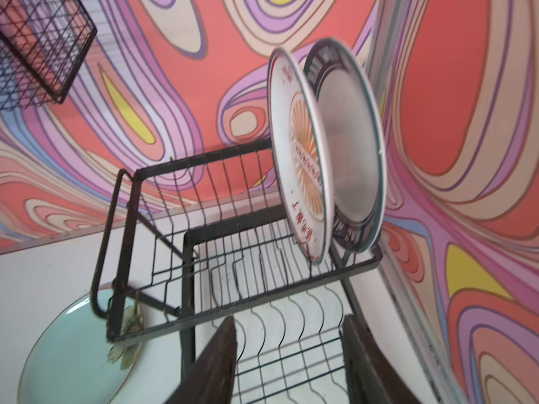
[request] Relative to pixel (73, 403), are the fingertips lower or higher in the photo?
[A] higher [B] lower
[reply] A
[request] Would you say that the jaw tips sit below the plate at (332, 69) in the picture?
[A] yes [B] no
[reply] A
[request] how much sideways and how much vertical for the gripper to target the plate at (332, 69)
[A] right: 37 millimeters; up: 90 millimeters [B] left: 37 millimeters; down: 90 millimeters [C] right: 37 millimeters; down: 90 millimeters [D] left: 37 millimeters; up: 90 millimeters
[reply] A
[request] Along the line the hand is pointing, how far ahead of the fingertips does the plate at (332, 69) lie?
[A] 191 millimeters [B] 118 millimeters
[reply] A
